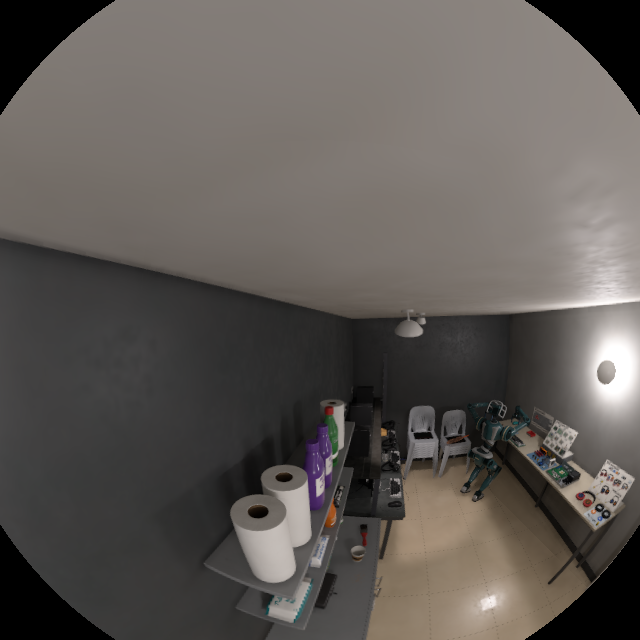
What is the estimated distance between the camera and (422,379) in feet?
10.328

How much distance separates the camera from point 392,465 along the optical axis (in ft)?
6.567

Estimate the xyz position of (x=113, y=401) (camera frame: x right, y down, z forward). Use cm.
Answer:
(-31.6, 12.5, 23.3)

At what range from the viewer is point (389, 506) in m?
1.426

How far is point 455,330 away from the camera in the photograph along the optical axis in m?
3.040

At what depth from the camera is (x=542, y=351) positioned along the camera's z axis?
1906 mm

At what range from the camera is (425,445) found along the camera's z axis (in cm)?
261.1

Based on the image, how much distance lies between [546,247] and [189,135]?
42.1cm

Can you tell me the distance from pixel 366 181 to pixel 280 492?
54.8 cm

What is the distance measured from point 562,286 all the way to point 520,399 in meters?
3.121

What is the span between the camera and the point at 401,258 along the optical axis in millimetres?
339

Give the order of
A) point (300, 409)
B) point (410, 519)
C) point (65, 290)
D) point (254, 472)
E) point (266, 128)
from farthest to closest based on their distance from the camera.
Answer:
point (410, 519), point (300, 409), point (254, 472), point (65, 290), point (266, 128)

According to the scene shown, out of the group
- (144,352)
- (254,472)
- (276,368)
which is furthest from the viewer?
(276,368)

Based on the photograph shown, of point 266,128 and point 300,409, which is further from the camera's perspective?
point 300,409

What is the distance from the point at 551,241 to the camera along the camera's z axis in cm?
18.2

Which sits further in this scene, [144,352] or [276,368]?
[276,368]

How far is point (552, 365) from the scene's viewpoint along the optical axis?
167.6 centimetres

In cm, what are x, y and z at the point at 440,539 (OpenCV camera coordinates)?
(127.7, 232.6, 136.9)

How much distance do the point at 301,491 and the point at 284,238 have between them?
50.5 cm

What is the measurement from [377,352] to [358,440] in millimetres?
1813

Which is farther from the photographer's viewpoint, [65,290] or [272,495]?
[272,495]

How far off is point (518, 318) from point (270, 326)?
11.746 feet

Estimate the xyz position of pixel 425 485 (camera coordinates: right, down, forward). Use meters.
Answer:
(1.498, 2.350, 2.410)
